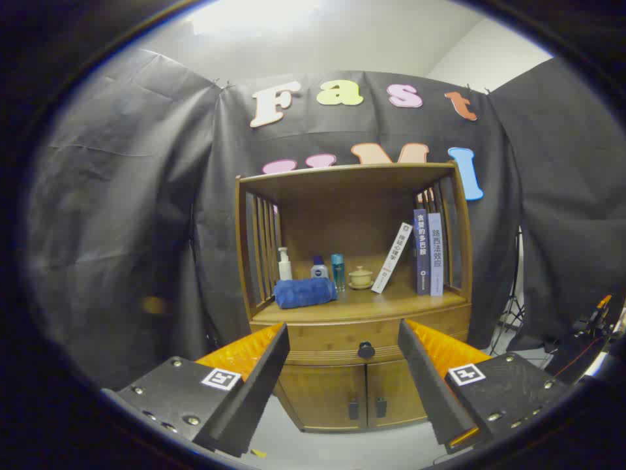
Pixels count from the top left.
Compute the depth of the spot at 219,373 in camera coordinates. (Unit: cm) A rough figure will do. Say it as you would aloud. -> seven centimetres
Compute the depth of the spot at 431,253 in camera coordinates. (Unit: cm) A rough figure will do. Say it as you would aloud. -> forty-nine centimetres
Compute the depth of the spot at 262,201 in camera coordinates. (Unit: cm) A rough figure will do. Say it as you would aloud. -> sixty-six centimetres
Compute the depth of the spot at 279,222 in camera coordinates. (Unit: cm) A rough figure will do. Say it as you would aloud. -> eighty-one centimetres
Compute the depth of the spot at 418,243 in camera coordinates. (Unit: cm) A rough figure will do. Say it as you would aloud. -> fifty-three centimetres
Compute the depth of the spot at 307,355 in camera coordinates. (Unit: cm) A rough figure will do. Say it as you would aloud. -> forty-three centimetres
